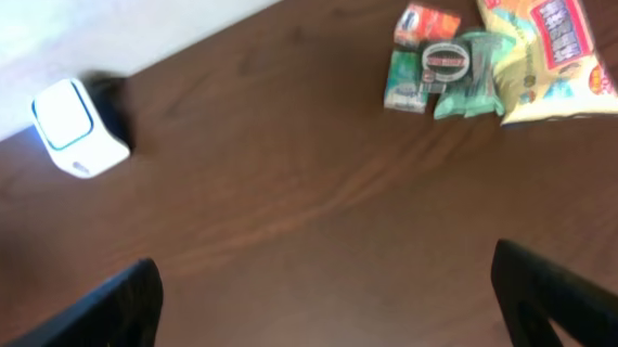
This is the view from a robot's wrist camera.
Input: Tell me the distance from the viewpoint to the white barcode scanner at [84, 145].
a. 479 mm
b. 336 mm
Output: a
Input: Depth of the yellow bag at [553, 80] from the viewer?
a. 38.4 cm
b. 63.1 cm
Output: a
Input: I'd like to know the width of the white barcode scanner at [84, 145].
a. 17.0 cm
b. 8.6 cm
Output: b
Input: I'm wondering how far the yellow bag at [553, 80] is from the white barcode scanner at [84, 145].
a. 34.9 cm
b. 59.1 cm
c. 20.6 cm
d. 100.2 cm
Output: b
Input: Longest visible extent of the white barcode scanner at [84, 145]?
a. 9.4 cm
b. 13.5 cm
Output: b
